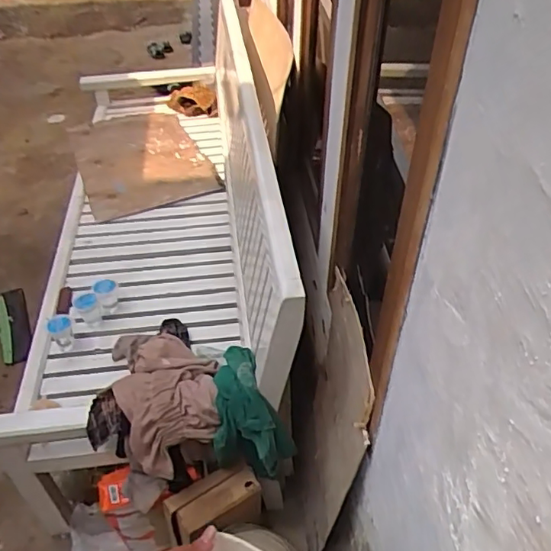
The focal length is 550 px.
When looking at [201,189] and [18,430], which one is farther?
[201,189]

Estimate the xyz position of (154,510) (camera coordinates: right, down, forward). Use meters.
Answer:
(-0.289, 0.563, 1.327)

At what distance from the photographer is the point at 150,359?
1361mm

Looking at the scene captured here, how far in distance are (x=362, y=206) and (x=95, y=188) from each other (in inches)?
46.27

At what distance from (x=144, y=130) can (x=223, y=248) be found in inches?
37.22

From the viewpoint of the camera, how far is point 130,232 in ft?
6.651

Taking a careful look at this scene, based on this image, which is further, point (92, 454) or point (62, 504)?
point (62, 504)

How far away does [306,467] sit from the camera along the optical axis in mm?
1665

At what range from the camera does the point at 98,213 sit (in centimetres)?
213.1

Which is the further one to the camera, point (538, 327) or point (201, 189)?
point (201, 189)

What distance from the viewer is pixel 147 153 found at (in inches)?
95.24

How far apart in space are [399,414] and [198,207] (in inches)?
53.81

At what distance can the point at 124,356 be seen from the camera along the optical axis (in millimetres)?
1519

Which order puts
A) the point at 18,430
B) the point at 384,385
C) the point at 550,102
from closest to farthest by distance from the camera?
1. the point at 550,102
2. the point at 384,385
3. the point at 18,430

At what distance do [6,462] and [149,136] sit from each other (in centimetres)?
163.2

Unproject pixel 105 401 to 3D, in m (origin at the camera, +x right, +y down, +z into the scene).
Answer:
(-0.388, 0.287, 1.267)

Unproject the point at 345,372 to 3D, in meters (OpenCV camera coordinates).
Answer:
(0.178, 0.247, 1.418)

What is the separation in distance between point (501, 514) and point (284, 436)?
823 mm

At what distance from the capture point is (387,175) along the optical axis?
4.965 feet

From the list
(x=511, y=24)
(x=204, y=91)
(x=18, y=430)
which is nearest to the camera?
(x=511, y=24)

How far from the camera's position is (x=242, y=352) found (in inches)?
52.94

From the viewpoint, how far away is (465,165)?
60.9 cm

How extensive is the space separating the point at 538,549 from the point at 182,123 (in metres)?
2.535
